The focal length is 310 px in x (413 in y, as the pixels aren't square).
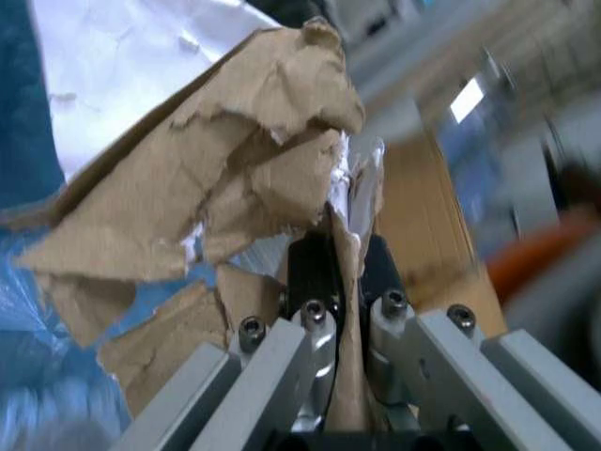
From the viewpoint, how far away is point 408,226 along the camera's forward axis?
0.71 metres

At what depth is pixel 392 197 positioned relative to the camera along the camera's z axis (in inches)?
32.14

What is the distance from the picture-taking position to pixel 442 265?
0.59m

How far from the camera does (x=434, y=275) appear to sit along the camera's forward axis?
0.58 m

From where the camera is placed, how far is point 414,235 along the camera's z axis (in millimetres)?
679

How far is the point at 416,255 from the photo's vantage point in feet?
2.08

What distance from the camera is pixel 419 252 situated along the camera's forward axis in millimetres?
636
